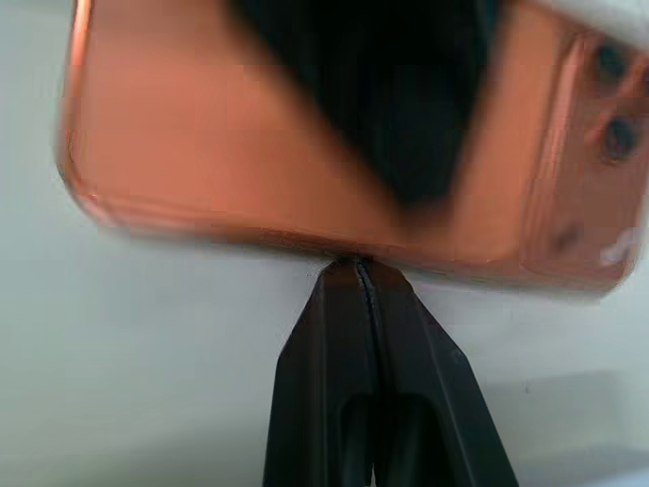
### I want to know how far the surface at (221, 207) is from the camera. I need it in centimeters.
About 8.7 cm from the camera.

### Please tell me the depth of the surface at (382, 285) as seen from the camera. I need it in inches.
Somewhere near 3.0 in.

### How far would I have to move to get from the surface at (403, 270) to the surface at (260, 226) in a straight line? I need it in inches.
Around 1.5 in.

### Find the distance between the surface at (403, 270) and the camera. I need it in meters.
Looks like 0.101 m.

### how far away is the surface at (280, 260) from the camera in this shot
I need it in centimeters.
I'd estimate 9.7 cm.

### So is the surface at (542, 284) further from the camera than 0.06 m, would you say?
Yes

